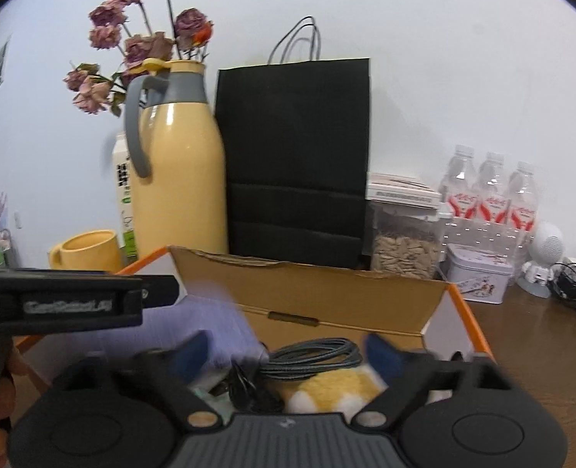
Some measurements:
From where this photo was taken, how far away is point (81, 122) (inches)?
26.5
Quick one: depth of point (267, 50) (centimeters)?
47.8
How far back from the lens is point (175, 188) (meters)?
0.330
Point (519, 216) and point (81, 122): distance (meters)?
1.123
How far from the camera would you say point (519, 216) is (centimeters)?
37.1
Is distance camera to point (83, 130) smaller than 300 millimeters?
No.
